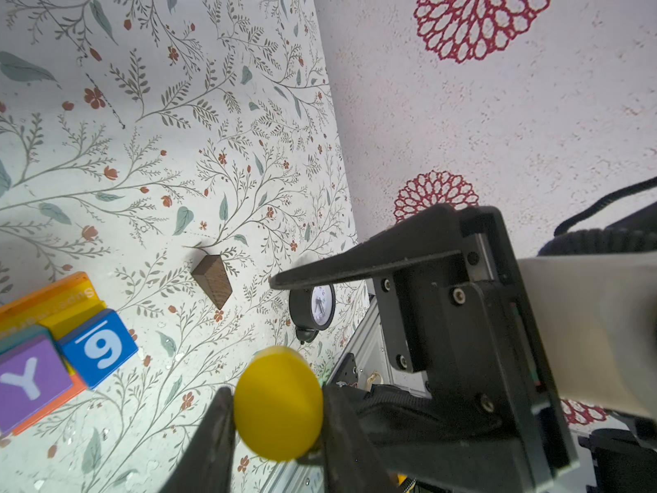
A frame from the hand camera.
<question>Compute the norm of the vector from pixel (452, 49) to the yellow cylinder at (278, 405). Measure in centimeters. Format: JSON</question>
<answer>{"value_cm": 66.1}</answer>
<question>Compute the norm of the vector from pixel (290, 84) to pixel (269, 219). Measure in centimeters. Format: JSON</question>
<answer>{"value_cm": 23.7}</answer>
<question>Compute the norm of the vector from pixel (354, 208) to pixel (417, 399). Measure in centimeters. Format: JSON</question>
<answer>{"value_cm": 62.6}</answer>
<question>Compute the norm of the vector from pixel (557, 346) to pixel (101, 150). Measure in centimeters. Format: JSON</question>
<answer>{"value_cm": 31.9}</answer>
<question>How far does the camera sit from the yellow cylinder at (278, 405)? Measure in centimeters. Format: JSON</question>
<answer>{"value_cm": 8.7}</answer>
<question>Quick one: depth of pixel (290, 84)? Measure in centimeters. Format: JSON</question>
<answer>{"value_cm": 47.3}</answer>
